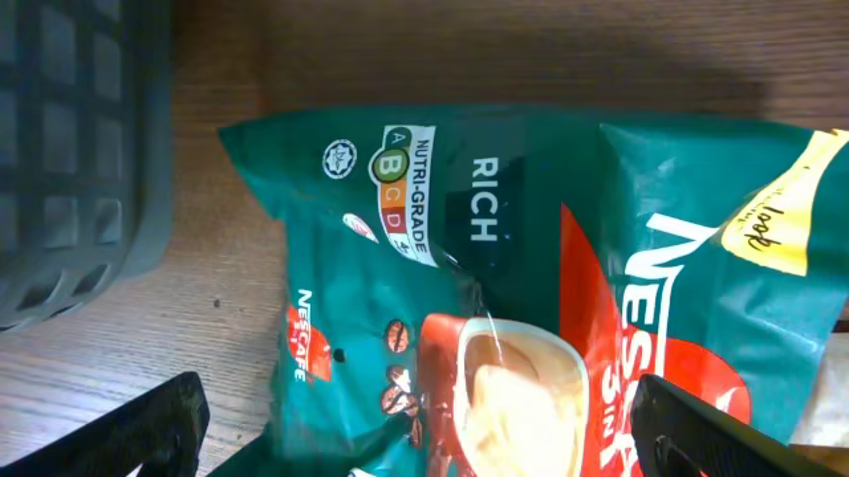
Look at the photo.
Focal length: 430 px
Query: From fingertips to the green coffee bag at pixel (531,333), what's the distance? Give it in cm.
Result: 3.6
